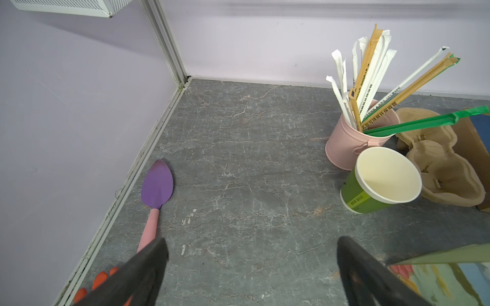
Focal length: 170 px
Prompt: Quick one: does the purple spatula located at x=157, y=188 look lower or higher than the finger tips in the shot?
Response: Higher.

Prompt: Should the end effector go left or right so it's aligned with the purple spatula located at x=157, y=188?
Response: left

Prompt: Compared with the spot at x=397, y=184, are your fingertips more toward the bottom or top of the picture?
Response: Bottom.

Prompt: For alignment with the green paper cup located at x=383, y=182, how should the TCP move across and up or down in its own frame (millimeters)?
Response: right: 251, then down: 101

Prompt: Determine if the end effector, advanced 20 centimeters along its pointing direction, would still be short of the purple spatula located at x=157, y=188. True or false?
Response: True.

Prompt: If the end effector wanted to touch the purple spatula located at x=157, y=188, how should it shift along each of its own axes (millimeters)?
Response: left: 201, then down: 158, then forward: 253

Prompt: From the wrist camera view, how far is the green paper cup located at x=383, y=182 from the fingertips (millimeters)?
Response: 331

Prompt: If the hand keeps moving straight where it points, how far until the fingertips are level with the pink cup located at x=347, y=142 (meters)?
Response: 0.239

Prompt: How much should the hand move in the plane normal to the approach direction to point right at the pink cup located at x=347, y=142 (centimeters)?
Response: right: 19.6, then down: 4.8

